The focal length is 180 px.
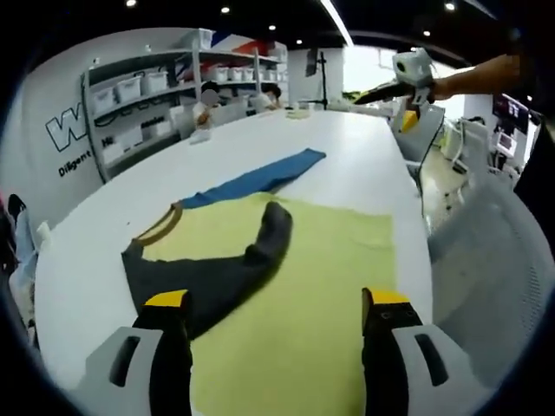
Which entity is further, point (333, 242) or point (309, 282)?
point (333, 242)

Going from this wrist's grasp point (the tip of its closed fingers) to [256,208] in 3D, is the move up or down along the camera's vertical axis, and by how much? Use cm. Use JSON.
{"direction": "up", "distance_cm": 4.8}

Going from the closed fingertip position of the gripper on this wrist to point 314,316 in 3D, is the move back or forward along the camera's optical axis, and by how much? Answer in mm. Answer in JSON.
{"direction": "forward", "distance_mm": 48}

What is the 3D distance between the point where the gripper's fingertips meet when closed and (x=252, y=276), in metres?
0.10

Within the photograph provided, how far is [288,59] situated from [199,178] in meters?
5.69

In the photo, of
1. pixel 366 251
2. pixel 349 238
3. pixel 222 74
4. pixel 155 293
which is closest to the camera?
pixel 155 293

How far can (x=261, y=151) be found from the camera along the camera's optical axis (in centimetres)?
63.1

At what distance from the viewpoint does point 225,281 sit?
0.21 metres

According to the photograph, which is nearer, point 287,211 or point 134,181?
point 287,211

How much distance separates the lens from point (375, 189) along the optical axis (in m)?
0.38

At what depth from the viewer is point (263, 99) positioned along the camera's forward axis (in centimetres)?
214.7

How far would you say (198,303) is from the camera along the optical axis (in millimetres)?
178

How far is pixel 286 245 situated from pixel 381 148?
605 mm

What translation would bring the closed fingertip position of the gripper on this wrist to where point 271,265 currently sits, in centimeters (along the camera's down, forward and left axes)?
(2.3, 9.9, 0.9)

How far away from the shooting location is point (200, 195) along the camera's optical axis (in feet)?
1.27

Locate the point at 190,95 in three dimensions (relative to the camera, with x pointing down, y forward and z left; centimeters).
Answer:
(-182.9, 235.1, 148.6)

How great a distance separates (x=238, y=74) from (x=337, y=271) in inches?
132.79

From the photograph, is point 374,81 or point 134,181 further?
point 374,81

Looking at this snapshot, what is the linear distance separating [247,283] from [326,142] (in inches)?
24.94

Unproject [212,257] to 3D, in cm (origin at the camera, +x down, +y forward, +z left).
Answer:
(7.3, 24.7, 9.9)

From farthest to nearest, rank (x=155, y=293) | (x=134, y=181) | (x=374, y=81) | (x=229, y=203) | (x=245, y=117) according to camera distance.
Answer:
(x=374, y=81) → (x=245, y=117) → (x=134, y=181) → (x=229, y=203) → (x=155, y=293)

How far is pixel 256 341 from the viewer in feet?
0.50

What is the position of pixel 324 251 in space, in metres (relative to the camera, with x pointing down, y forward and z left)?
(0.062, 0.249, -0.061)

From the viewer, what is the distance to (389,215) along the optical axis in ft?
0.98

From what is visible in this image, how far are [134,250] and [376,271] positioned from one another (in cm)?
39.5

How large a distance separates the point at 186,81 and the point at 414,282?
10.041 ft

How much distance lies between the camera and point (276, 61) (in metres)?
3.30
